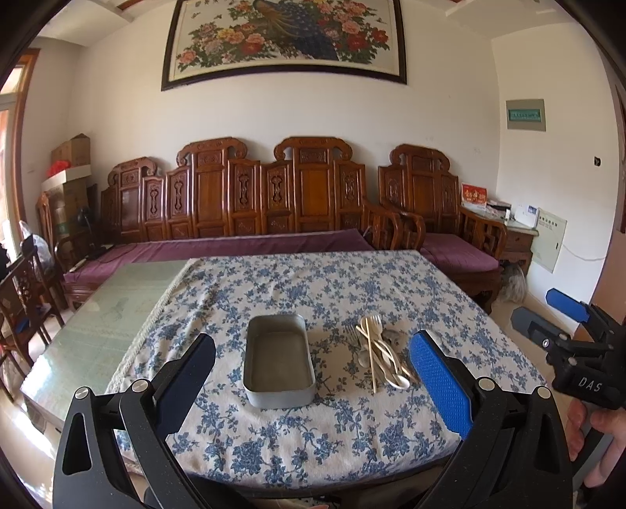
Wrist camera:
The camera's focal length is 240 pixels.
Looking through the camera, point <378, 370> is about 0.45 m away.
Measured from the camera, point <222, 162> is 1.44 m away.
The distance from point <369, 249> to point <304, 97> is 1.12 m.
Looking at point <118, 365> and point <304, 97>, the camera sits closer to point <118, 365>.
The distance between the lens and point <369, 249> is 1.32 m.
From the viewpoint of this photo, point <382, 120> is 1.45 m away.
